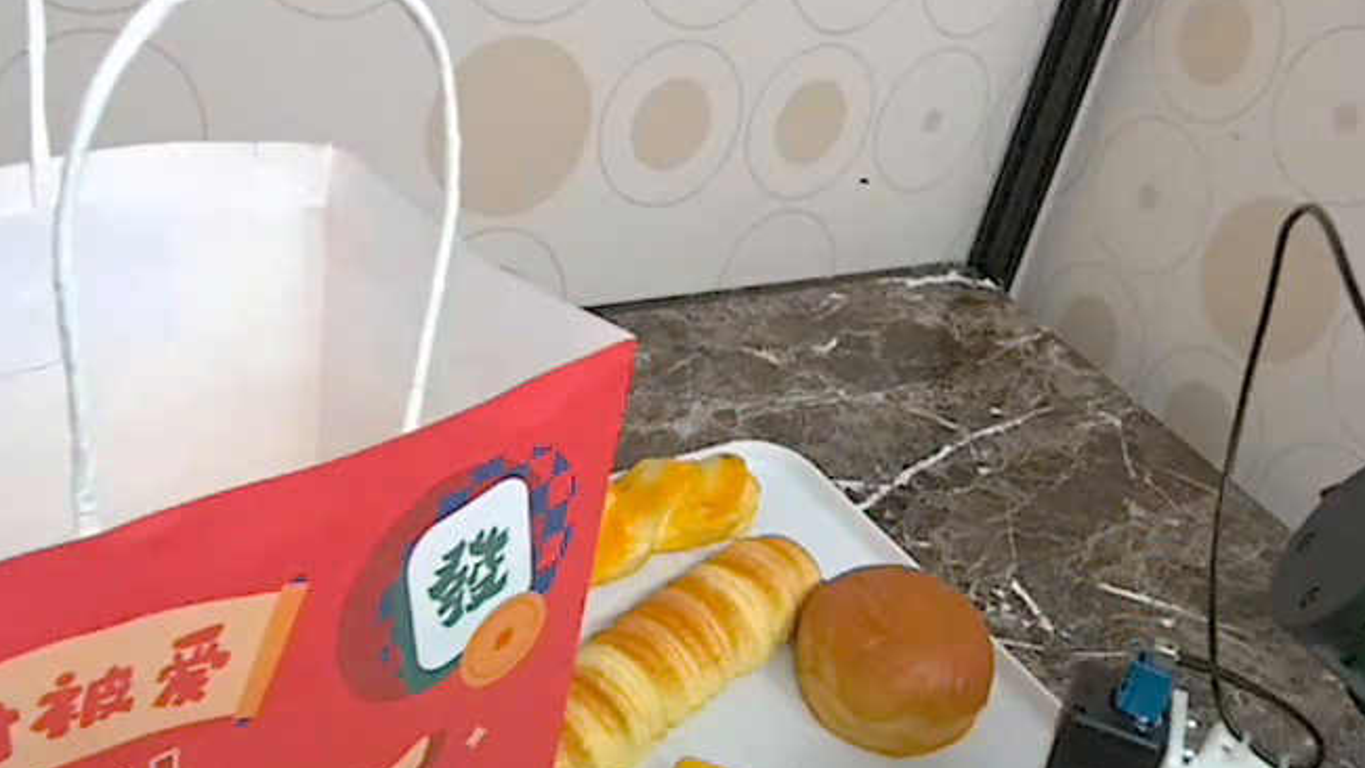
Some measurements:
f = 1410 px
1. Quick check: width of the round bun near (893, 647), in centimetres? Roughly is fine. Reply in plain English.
I'd estimate 9 cm.
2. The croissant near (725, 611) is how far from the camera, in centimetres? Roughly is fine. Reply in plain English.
Estimated at 64 cm.
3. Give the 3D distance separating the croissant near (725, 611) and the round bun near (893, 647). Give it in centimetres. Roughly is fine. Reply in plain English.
Just about 8 cm.
